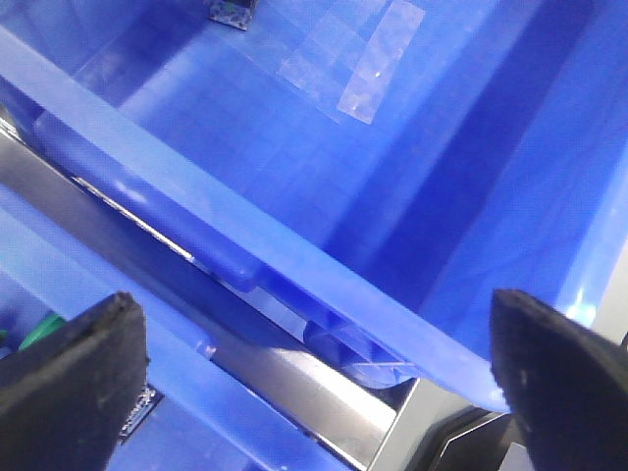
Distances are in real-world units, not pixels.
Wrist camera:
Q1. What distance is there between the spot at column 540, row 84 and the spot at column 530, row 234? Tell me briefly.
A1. Around 22.3 centimeters.

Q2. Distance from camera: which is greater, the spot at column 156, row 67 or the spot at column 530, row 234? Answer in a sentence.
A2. It would be the spot at column 156, row 67.

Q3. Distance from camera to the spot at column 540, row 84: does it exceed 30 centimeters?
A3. yes

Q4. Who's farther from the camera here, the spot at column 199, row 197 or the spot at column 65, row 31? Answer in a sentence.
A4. The spot at column 65, row 31 sits farther back.

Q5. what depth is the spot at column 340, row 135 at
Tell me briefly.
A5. 37.2 centimeters from the camera.

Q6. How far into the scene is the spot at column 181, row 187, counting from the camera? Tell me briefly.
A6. 17.2 centimeters or so.

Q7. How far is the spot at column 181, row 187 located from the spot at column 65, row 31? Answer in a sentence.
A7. It's about 21.4 centimeters.

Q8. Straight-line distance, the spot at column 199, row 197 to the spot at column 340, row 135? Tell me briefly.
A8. Roughly 21.6 centimeters in a straight line.

